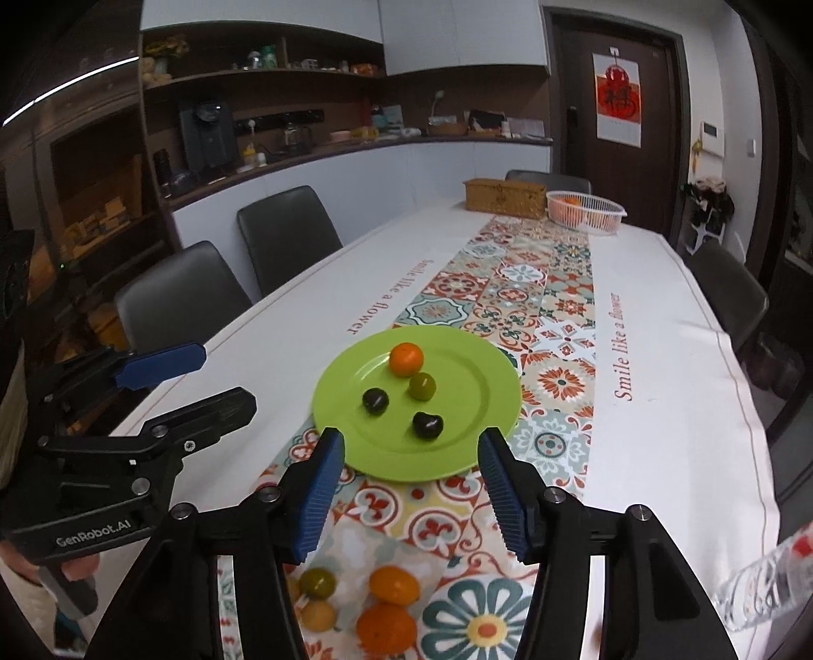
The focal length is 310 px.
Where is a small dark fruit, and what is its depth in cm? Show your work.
Position in the image: (427, 425)
Edges: (412, 423), (442, 429)
Size in the image = √((442 - 412)² + (429 - 423)²) = 31 px
Real size ≈ 2.8 cm
Distance = focal length × real size / size in the image = 310 × 2.8 / 31 = 28.0 cm
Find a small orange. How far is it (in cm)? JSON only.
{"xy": [394, 585], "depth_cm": 16.7}
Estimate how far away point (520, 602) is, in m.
0.163
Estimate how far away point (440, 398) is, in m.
0.328
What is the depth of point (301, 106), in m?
1.322
